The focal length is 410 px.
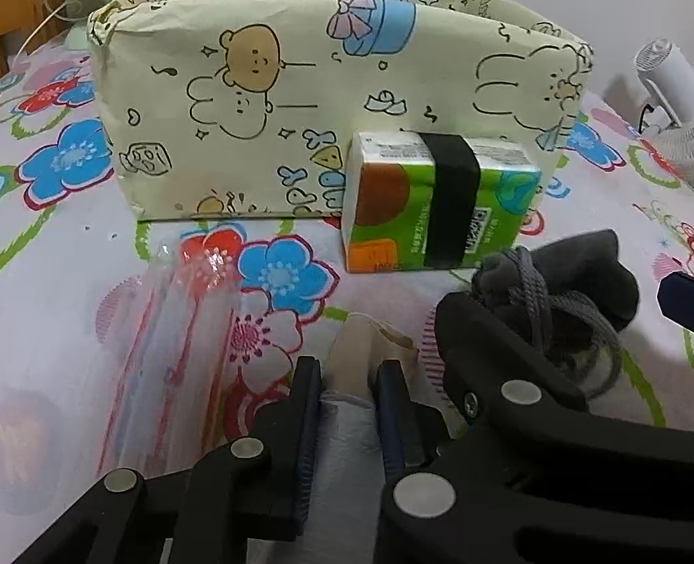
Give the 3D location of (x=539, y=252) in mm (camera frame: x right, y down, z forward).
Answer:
(61, -9, 121)

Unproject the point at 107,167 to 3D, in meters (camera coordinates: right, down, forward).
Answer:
(-0.137, -0.064, 0.200)

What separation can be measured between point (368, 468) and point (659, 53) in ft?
2.53

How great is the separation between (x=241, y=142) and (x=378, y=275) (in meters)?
0.07

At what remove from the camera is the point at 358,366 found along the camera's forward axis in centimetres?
11.5

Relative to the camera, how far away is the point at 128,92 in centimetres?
11.7

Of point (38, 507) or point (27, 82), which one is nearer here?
point (38, 507)

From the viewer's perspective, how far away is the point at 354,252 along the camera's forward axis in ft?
0.52

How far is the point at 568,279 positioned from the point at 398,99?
0.09 metres

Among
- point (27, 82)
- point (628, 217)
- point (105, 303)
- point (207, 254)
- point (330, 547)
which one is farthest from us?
point (27, 82)

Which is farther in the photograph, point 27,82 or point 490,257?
point 27,82

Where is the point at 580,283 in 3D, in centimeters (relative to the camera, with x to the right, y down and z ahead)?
(7.0, 0.1, 11.1)

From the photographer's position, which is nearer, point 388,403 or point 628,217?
point 388,403

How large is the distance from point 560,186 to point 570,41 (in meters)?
0.12

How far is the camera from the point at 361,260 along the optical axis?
0.527 feet

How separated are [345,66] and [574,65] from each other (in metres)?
0.09

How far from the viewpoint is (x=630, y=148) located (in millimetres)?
294

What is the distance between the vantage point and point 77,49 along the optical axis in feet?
1.15

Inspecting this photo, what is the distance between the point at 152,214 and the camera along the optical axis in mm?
169

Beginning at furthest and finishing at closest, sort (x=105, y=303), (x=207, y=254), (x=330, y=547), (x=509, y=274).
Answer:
(x=207, y=254)
(x=105, y=303)
(x=509, y=274)
(x=330, y=547)

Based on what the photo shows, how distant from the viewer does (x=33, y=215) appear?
0.17 m

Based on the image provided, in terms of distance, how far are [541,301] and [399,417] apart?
57mm

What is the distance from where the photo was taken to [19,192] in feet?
0.59
